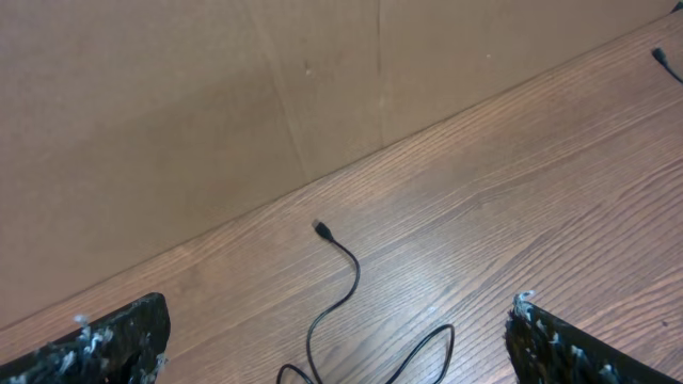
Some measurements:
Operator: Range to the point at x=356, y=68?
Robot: About 45.5cm
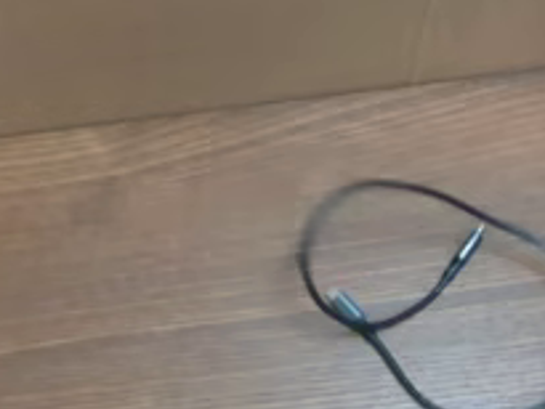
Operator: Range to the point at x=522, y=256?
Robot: About 58.3cm
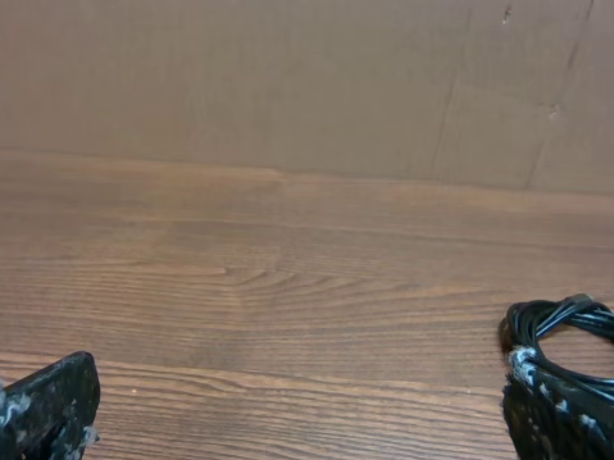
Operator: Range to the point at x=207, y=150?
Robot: About 62.0cm
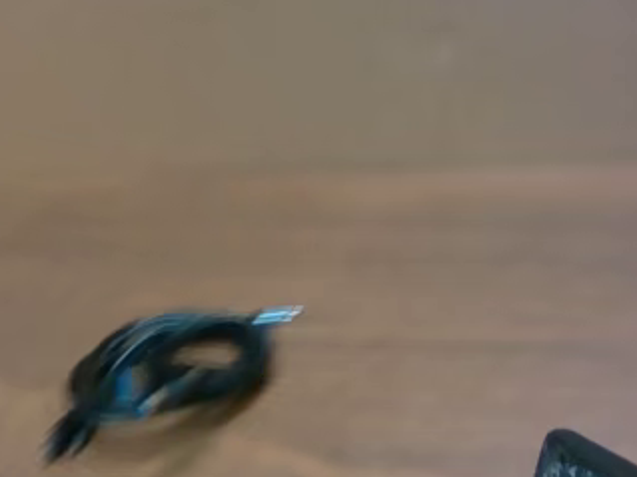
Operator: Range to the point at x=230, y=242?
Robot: About 58.1cm
